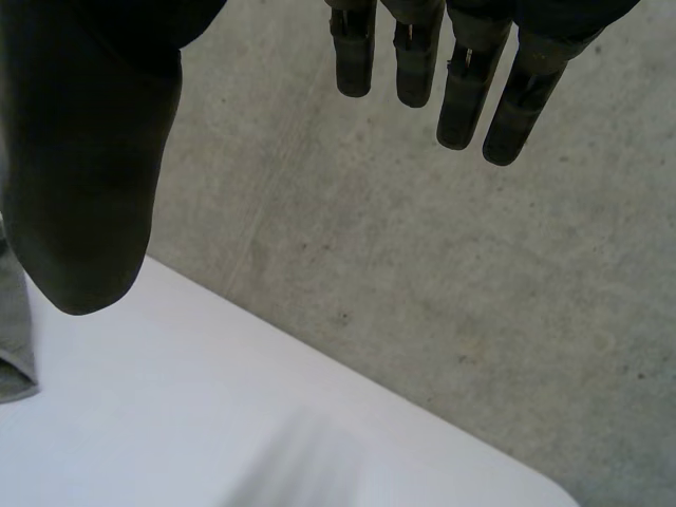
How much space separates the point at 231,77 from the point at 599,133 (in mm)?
576

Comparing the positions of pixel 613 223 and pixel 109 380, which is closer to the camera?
pixel 109 380

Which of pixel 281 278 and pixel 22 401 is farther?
pixel 281 278

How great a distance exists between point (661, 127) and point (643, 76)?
2.89 inches

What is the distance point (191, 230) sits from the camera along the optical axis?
0.752 meters

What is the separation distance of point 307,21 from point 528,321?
0.585 m

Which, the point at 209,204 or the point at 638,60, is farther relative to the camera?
the point at 209,204

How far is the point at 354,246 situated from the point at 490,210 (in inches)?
8.59

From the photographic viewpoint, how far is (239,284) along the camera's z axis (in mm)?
742

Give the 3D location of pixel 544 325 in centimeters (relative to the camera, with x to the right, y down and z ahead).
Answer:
(31.9, 11.5, 62.9)

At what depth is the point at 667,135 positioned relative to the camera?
0.564 m

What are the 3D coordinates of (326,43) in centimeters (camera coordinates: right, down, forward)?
(-1.2, -32.9, 66.0)

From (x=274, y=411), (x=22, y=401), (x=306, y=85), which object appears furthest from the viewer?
(x=306, y=85)

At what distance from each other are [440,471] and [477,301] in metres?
0.250

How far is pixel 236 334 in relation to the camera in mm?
646

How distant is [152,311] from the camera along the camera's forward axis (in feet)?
1.974

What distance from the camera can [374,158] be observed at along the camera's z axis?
66.2cm

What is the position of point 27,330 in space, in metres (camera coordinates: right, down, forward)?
(-0.329, 0.086, 0.443)

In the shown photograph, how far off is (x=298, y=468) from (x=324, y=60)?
581mm

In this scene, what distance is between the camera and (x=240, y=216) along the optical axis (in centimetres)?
72.7

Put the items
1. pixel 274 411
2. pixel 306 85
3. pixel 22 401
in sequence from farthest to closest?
pixel 306 85 > pixel 274 411 > pixel 22 401

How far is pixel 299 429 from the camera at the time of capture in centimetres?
49.9

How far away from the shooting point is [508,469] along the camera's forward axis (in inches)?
24.27
